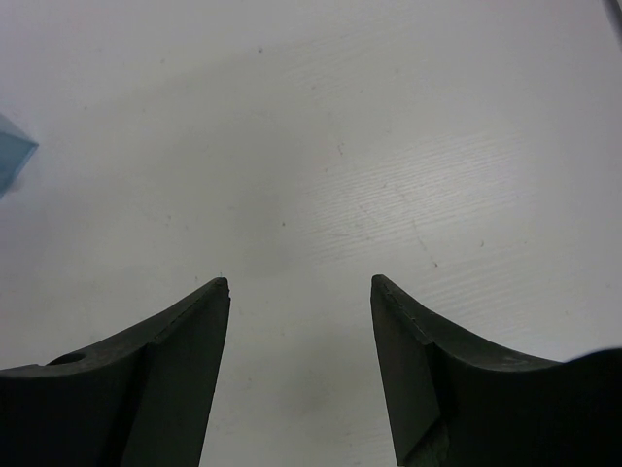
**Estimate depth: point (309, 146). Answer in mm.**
318

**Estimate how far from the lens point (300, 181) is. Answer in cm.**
31.6

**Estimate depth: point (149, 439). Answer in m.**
0.078

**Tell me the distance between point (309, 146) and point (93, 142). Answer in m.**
0.203

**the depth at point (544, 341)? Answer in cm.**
27.6

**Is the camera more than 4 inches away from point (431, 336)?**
No.

